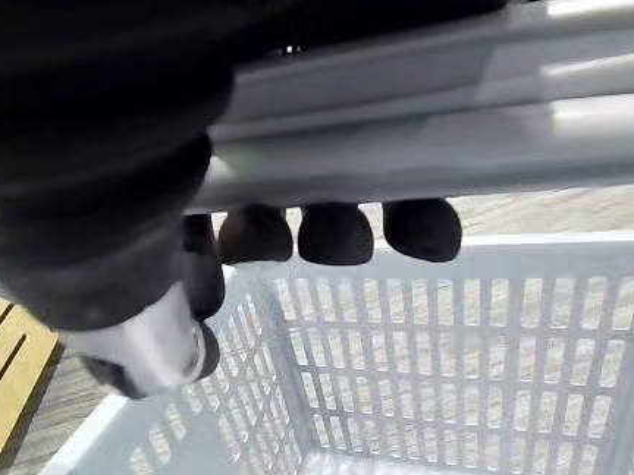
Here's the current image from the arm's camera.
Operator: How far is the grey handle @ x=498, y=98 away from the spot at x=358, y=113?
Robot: approximately 2.3 cm
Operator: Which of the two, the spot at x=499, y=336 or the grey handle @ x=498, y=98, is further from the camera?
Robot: the spot at x=499, y=336
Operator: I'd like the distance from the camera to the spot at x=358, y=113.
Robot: approximately 8.3 cm
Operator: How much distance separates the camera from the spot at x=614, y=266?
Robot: approximately 26.1 cm
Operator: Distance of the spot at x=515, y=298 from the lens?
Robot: approximately 28.1 cm
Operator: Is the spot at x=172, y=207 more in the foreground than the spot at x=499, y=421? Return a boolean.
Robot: true
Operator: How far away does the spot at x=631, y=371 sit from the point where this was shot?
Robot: approximately 27.4 cm
